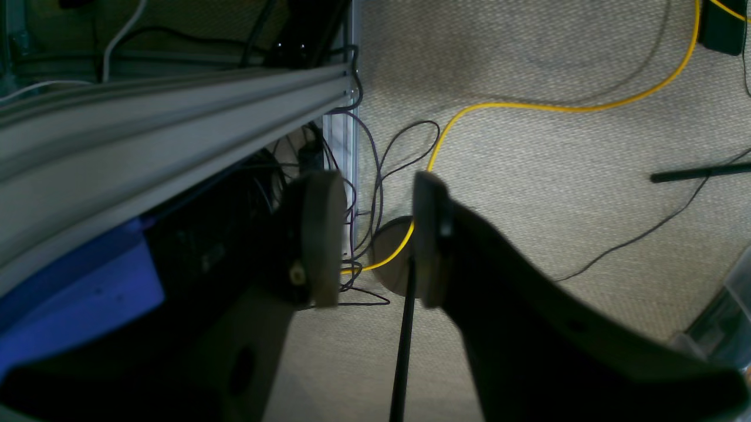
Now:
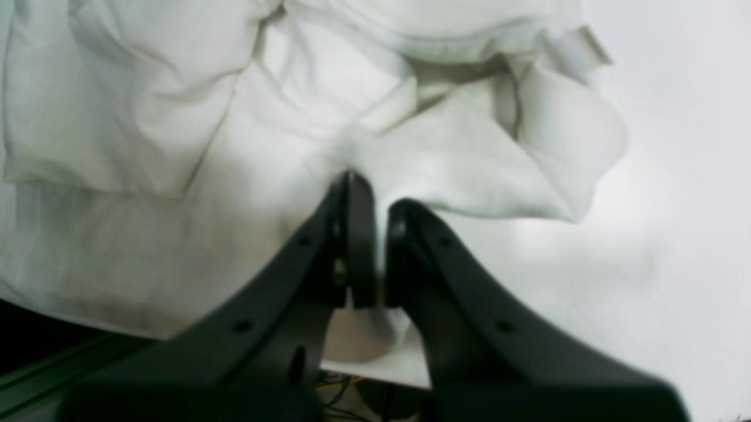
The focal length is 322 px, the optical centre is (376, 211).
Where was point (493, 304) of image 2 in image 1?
on the gripper
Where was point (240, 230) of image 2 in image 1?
out of view
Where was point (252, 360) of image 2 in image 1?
on the gripper
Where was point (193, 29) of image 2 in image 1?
out of view
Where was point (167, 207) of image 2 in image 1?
out of view
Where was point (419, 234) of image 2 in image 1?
on the gripper
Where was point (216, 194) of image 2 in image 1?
out of view
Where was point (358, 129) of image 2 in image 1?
out of view
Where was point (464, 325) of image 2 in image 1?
on the gripper
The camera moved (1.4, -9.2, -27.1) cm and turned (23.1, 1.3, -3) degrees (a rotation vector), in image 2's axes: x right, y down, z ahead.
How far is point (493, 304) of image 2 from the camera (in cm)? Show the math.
Match in image 1: it moves with the camera, so can't triangulate
Depth by eye ≈ 6.3 cm
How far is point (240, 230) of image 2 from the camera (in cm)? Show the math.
Match in image 1: out of view, so can't triangulate
Depth by eye ≈ 14.0 cm
